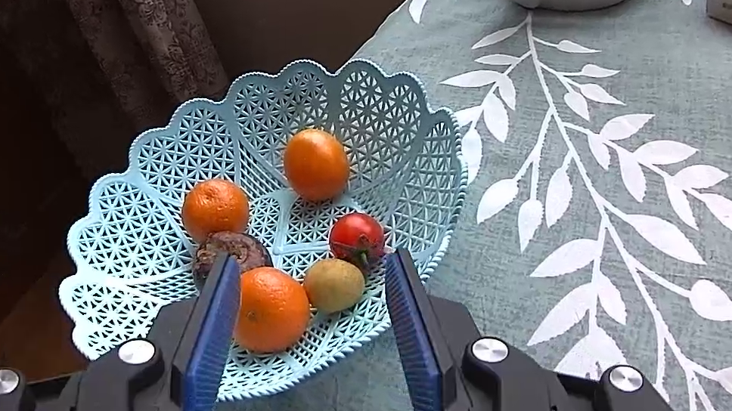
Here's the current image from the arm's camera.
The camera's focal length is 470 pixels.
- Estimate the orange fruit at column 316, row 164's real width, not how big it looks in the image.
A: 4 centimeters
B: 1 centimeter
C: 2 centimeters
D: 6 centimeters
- A: 4 centimeters
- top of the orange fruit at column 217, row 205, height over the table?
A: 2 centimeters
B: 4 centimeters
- B: 4 centimeters
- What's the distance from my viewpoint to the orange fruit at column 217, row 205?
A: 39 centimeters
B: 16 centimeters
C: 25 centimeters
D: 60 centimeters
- C: 25 centimeters
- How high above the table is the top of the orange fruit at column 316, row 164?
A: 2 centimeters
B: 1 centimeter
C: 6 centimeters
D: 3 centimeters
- D: 3 centimeters
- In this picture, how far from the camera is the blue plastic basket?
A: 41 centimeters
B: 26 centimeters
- B: 26 centimeters
